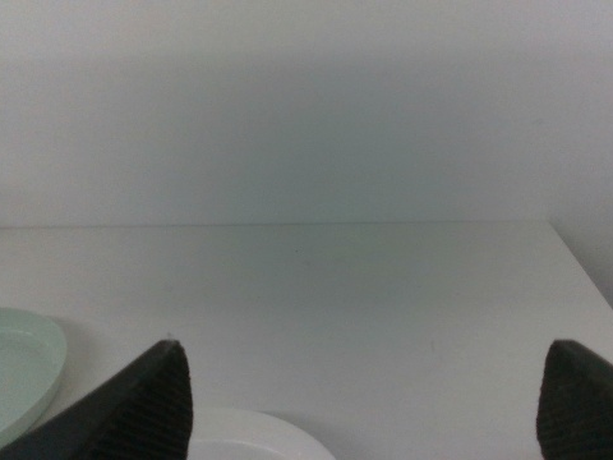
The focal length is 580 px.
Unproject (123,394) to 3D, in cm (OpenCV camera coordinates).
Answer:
(-2.9, 2.6, 9.3)

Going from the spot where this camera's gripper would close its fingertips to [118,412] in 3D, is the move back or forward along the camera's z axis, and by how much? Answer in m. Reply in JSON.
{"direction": "back", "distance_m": 0.030}

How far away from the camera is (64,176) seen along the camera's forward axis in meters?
0.67

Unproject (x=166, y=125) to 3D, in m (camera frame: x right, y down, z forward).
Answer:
(-0.150, -0.112, 0.633)

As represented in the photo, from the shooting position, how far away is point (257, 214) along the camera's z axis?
671 mm

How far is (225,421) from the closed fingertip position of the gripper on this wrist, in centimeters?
27.9

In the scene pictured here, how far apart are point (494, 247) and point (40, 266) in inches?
18.21

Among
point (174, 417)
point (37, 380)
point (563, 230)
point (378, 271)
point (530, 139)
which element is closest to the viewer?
point (174, 417)

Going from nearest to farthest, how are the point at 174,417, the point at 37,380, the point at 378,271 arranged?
the point at 174,417 < the point at 37,380 < the point at 378,271

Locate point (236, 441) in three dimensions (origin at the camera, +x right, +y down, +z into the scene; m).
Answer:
(-0.043, 0.131, 0.364)

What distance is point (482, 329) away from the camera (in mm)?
470

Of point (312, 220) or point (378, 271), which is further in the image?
point (312, 220)

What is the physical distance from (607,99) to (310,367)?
41.9 cm

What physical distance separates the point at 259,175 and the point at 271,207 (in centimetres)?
4.0

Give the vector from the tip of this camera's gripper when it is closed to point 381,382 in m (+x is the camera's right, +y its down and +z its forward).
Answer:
(0.042, 0.079, 0.298)

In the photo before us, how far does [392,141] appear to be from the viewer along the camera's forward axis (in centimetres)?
62.2

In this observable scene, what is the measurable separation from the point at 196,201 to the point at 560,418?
59.3 centimetres

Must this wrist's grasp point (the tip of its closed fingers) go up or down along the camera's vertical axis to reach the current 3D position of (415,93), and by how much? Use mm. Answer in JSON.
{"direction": "up", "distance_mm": 173}

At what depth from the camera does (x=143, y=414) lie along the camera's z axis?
0.10 metres

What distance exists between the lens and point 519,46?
0.57m

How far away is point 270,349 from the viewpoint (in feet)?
1.50

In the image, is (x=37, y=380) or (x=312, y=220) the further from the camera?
(x=312, y=220)

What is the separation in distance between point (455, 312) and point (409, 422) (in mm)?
139

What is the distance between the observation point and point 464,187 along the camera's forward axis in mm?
638

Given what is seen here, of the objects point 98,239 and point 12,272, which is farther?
point 98,239

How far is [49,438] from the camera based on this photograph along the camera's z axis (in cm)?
8.1
